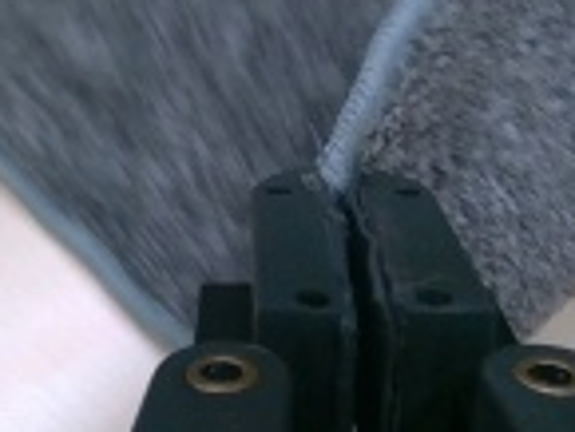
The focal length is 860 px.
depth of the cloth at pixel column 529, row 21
0.174 metres

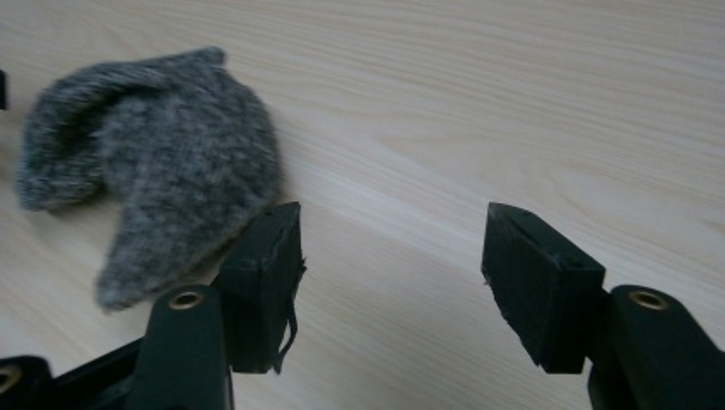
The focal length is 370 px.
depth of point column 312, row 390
0.145 metres

